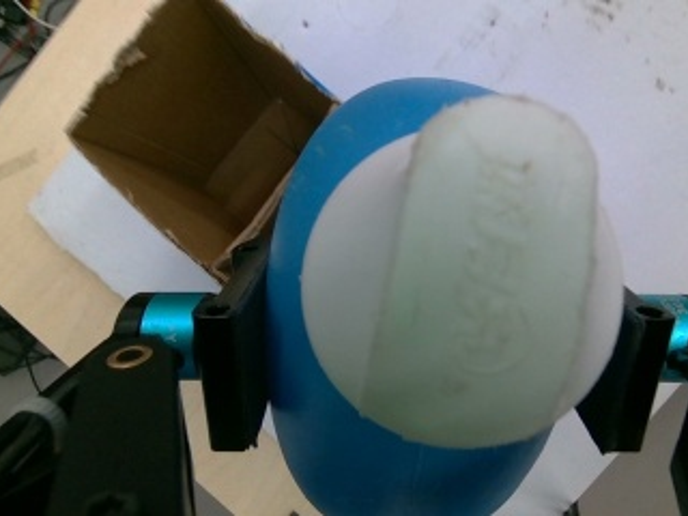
estimated depth of the blue bottle at (345, 452) ... 8 centimetres
pixel (235, 323)-pixel (252, 173) closer to camera ... pixel (235, 323)
measured distance the open cardboard box at (194, 162) to the blue bottle at (345, 452) ... 31 centimetres
true distance pixel (299, 403) to pixel (228, 332) ... 2 centimetres
the open cardboard box at (194, 162) depth (from camera) ... 36 centimetres
camera range to pixel (222, 321) ... 8 centimetres
how much farther pixel (203, 134) is than pixel (299, 403) ... 25 centimetres
